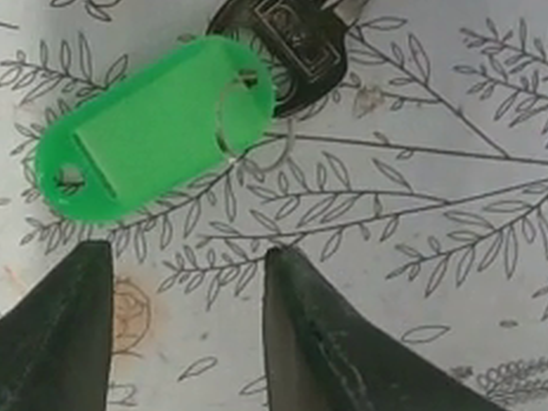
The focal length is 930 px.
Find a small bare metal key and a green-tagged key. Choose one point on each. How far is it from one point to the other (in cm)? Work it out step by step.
Small bare metal key: pixel (301, 20), depth ~ 16.4 cm
Green-tagged key: pixel (173, 121), depth ~ 16.6 cm
Gap in the image plane ~ 2.9 cm
Depth gap = 16.6 - 16.4 = 0.2 cm
Total distance = sqrt(gap in the image plane**2 + depth gap**2) = sqrt(2.9**2 + 0.2**2) = 2.9 cm
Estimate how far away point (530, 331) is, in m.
0.179
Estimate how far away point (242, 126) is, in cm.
16.5
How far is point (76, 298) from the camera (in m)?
0.116
